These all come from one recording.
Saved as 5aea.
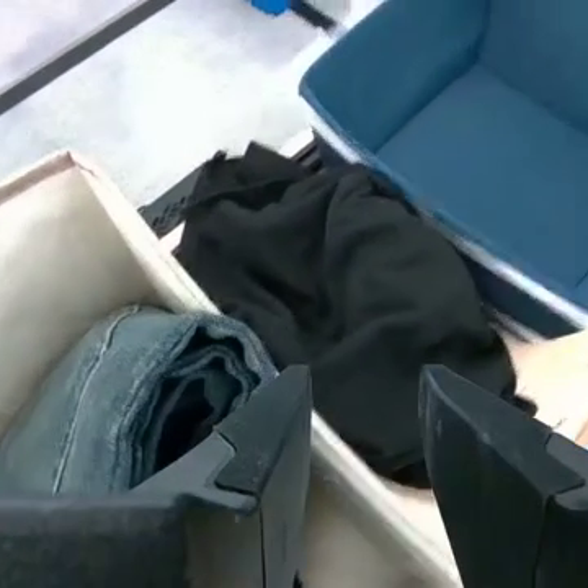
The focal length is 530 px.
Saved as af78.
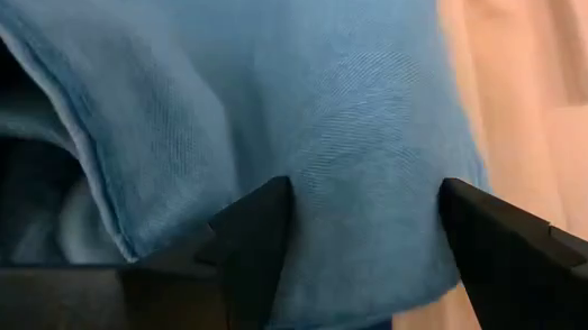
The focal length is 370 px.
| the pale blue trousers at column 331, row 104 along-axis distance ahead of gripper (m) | 0.012 |
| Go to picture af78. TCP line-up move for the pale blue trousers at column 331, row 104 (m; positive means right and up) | [-0.011, 0.025] |
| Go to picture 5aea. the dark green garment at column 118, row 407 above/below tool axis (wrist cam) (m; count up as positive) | -0.041 |
